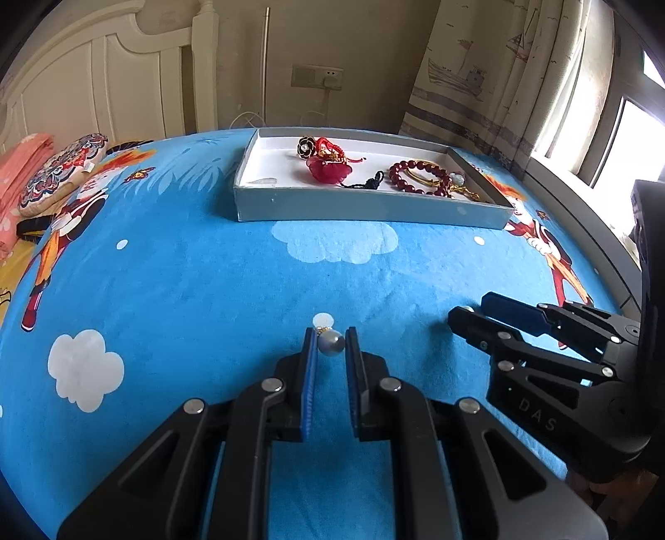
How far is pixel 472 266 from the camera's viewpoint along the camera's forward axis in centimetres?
20.0

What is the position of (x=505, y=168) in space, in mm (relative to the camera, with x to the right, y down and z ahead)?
(390, -235, 440)

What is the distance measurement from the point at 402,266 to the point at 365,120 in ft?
2.800

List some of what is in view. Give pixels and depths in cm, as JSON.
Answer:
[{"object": "pearl earring", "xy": [331, 343], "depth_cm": 12.1}]

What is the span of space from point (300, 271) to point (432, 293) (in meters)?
0.096

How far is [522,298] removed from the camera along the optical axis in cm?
18.3

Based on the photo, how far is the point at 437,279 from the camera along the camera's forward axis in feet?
0.603

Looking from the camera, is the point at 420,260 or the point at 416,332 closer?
the point at 416,332

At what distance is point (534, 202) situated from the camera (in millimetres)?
344

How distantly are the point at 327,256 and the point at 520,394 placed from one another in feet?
0.496

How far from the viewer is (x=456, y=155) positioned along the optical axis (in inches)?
12.73

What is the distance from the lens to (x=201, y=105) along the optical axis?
2.056 ft

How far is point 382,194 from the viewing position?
7.81 inches

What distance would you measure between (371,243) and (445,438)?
0.160 meters

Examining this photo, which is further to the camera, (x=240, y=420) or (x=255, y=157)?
(x=255, y=157)

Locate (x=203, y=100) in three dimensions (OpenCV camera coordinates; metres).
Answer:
(-0.417, -0.562, 0.616)

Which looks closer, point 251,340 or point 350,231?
point 251,340

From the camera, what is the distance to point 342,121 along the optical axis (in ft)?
2.697
